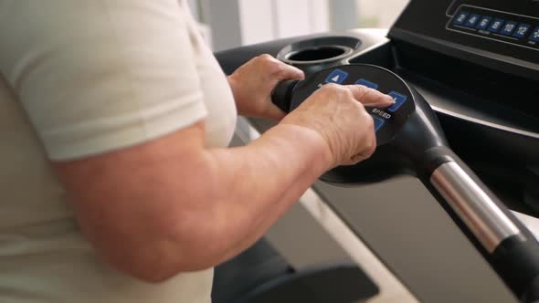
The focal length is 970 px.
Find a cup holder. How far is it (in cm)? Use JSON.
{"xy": [319, 50], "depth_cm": 135.0}
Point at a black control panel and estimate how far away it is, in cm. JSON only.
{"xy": [372, 81], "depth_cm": 113.9}
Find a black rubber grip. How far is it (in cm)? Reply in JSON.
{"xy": [284, 95], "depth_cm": 120.9}
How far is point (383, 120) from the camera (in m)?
1.094
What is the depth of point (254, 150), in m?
0.969
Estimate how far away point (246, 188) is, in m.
0.943
